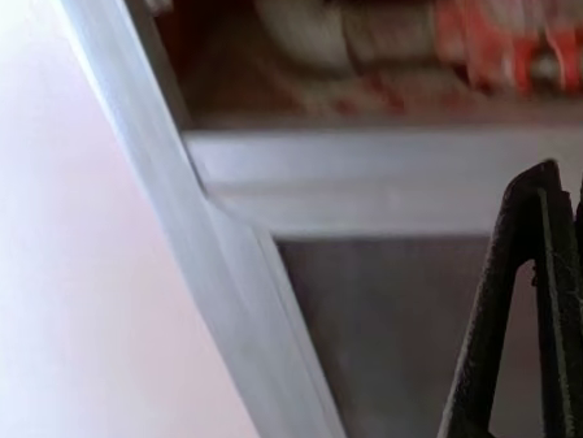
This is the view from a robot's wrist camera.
Question: depth of pixel (133, 125)
(in cm) Number only.
Answer: 51.2

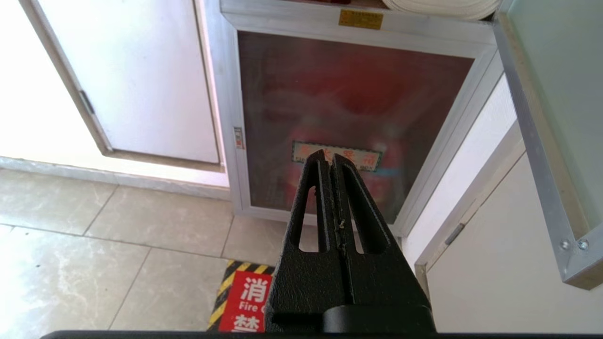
Question: depth of pixel (179, 266)
(in cm) Number only.
Answer: 124.1

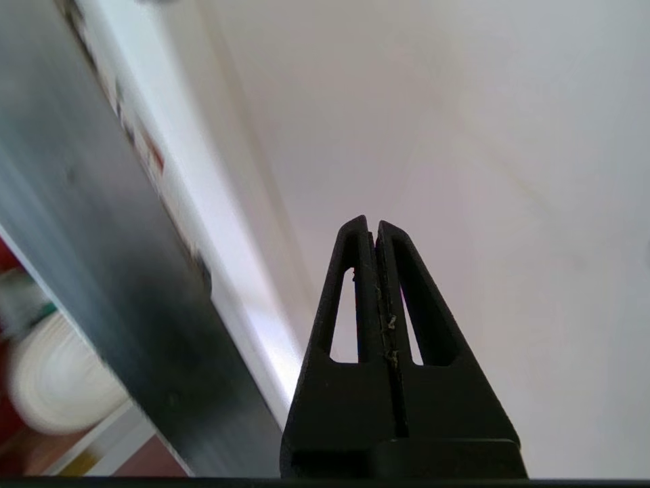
Question: depth of pixel (82, 398)
(in cm) Number only.
Answer: 66.8

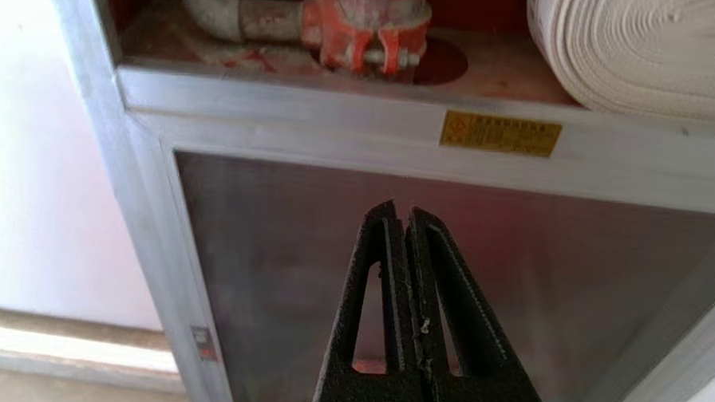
Question: depth of pixel (33, 88)
(in cm) Number only.
Answer: 72.0

